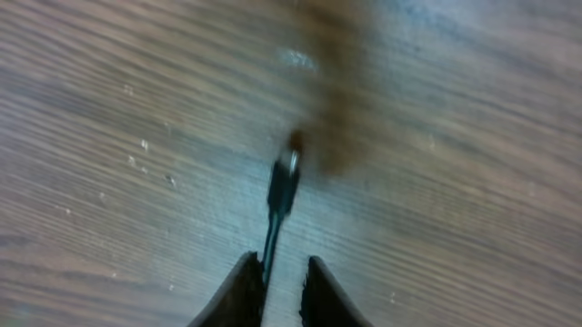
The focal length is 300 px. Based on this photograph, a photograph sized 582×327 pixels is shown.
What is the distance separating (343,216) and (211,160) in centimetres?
5.9

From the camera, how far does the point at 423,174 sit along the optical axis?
0.110 metres

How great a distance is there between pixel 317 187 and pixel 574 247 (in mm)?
100

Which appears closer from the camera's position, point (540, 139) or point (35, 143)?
point (540, 139)

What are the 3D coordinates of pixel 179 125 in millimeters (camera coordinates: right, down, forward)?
(-43, -15, 118)

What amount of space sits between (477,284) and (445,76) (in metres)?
0.091

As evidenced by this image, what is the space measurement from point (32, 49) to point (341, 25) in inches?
4.69

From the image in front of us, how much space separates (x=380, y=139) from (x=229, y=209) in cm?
7.0

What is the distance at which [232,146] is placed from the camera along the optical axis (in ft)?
0.387

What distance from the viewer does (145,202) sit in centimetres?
13.6

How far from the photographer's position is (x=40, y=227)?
153 millimetres

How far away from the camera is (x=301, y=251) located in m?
0.133

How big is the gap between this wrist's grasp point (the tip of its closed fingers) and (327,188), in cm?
3.8

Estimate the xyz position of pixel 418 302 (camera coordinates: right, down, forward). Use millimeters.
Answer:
(60, 64, 134)

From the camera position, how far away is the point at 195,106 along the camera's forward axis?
0.114 m

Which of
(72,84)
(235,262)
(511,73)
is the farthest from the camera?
(235,262)

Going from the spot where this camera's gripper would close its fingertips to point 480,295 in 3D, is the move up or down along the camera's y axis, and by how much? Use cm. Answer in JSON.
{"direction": "down", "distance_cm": 2.3}

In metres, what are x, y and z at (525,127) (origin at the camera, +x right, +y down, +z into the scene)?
(0.080, -0.012, 0.098)

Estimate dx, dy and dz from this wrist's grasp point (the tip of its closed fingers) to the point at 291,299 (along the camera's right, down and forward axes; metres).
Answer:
(0.002, 0.033, 0.050)

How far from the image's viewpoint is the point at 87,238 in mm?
151

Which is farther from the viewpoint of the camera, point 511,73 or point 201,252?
point 201,252

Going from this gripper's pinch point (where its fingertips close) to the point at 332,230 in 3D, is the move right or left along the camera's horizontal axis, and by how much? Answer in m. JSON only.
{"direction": "right", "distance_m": 0.019}

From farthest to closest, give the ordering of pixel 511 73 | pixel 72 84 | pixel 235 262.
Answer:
pixel 235 262 > pixel 72 84 > pixel 511 73

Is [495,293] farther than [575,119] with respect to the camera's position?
Yes

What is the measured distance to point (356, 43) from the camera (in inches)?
3.79

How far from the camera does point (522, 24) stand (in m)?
0.087
